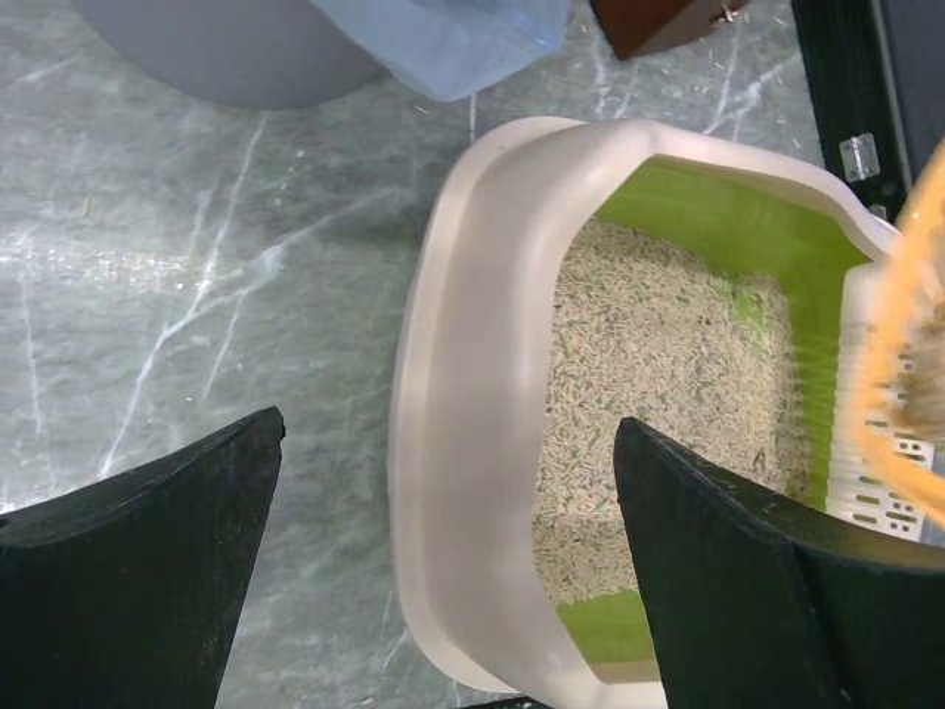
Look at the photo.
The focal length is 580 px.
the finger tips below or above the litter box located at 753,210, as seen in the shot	below
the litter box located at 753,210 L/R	right
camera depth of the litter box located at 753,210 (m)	0.35
